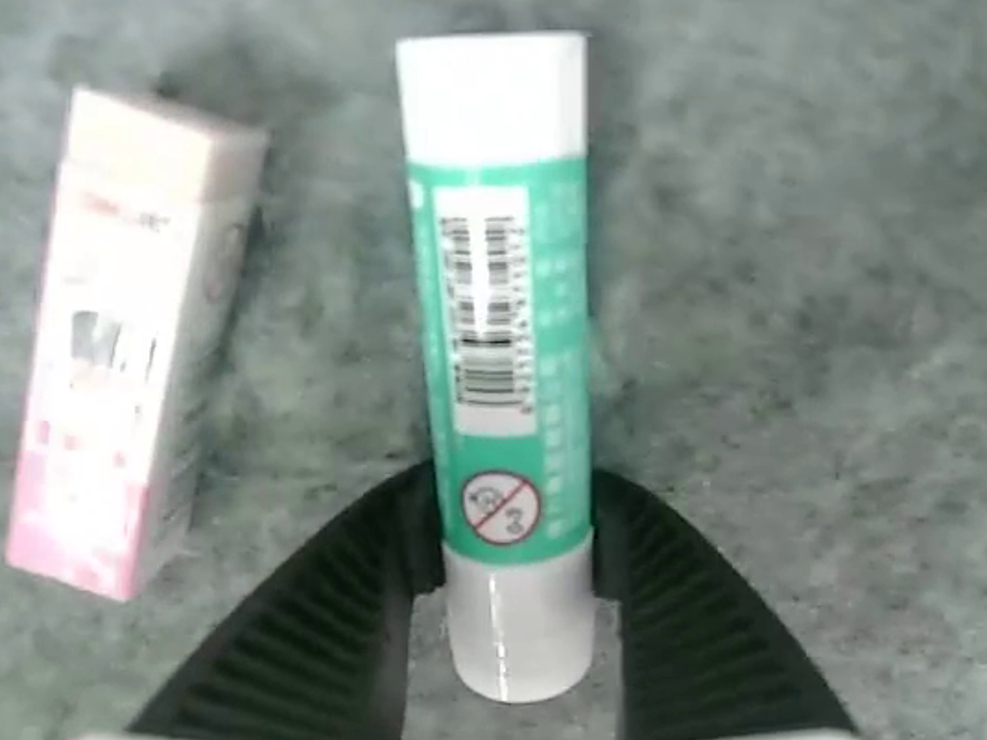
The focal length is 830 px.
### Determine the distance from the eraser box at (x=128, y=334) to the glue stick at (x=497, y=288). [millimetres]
42mm.

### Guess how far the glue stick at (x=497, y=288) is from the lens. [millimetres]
91mm.

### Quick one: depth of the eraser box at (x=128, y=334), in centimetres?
9.4cm.

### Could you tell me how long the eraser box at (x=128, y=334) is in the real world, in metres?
0.060m.

